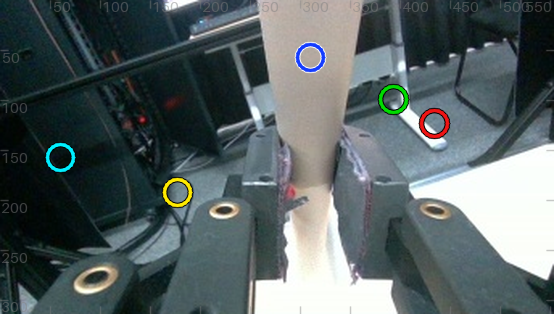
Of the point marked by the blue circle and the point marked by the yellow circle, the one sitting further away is the point marked by the yellow circle.
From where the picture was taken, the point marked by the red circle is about 5 ft away.
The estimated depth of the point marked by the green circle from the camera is 6 ft.
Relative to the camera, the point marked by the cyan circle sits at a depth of 4 ft.
